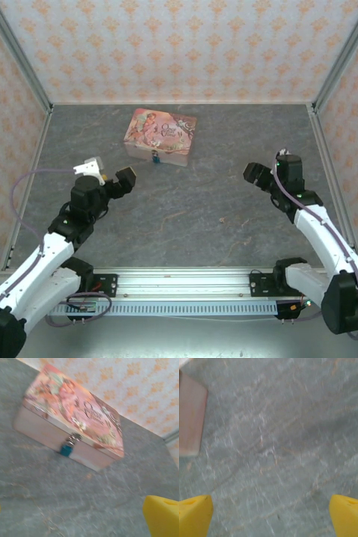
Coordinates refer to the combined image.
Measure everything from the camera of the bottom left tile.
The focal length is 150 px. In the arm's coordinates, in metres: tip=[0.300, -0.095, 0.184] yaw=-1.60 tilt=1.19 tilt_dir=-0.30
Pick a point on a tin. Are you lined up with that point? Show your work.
Tin: at (74, 406)
Going straight down, the gripper lands at: (5, 534)
Offset right in the picture: about 0.066 m
Offset up in the picture: about 0.244 m
Picture right, in the arm's axes = (cos(yaw), sin(yaw)) = (cos(-1.60), sin(-1.60)) = (-0.029, -1.000)
Picture up, in the arm's axes = (-sin(yaw), cos(yaw)) = (1.000, -0.029)
Move = offset right * picture right + offset up * picture up = 0.066 * (-0.029, -1.000) + 0.244 * (1.000, -0.029) = (0.242, -0.073) m
New position = tip + move = (0.300, -0.095) + (0.242, -0.073) = (0.542, -0.168) m
Distance to move = sqrt(0.242^2 + (-0.073)^2) = 0.253 m
Lined up (within 0.02 m)? 0.253 >= 0.02, so no
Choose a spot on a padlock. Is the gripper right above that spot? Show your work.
Padlock: at (67, 449)
Going straight down, the gripper lands at: (5, 534)
Offset right in the picture: about 0.078 m
Offset up in the picture: about 0.159 m
Picture right, in the arm's axes = (cos(yaw), sin(yaw)) = (cos(-1.60), sin(-1.60)) = (-0.029, -1.000)
Picture up, in the arm's axes = (-sin(yaw), cos(yaw)) = (1.000, -0.029)
Move = offset right * picture right + offset up * picture up = 0.078 * (-0.029, -1.000) + 0.159 * (1.000, -0.029) = (0.157, -0.083) m
New position = tip + move = (0.300, -0.095) + (0.157, -0.083) = (0.457, -0.178) m
Distance to move = sqrt(0.157^2 + (-0.083)^2) = 0.178 m
Lined up (within 0.02 m)? 0.178 >= 0.02, so no
